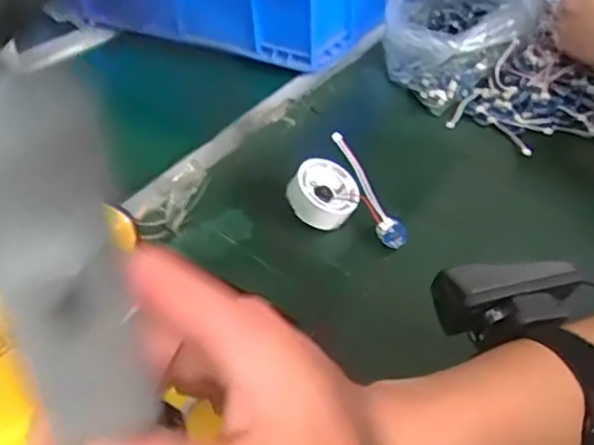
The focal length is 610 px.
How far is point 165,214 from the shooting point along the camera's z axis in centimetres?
51.8

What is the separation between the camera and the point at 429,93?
0.69 meters

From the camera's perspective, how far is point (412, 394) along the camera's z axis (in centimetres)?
24.6

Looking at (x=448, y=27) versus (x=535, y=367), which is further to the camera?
(x=448, y=27)

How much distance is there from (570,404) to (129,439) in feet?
0.60

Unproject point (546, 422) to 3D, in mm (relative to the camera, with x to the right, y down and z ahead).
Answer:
(105, 84, 246)

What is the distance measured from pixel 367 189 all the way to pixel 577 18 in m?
0.29

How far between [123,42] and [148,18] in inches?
2.44

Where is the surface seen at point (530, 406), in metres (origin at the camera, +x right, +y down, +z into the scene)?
(0.097, 0.077, 0.245)

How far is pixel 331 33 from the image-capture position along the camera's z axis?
0.74 metres

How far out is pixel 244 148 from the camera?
0.59 metres

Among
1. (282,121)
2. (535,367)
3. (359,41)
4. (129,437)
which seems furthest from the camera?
(359,41)

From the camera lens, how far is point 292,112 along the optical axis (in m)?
0.65

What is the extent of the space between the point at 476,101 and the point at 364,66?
137mm

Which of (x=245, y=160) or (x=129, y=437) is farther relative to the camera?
(x=245, y=160)

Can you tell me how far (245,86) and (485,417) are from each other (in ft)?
2.19

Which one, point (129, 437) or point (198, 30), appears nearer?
point (129, 437)

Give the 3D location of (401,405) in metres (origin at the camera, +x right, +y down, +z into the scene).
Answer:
(0.042, 0.074, 0.237)

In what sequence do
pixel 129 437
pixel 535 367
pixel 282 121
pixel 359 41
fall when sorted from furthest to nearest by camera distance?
1. pixel 359 41
2. pixel 282 121
3. pixel 535 367
4. pixel 129 437

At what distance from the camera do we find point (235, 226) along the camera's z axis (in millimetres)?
519

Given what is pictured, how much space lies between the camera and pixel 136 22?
33.12 inches

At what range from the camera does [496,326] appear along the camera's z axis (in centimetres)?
28.8

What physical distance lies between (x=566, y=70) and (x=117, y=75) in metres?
0.58
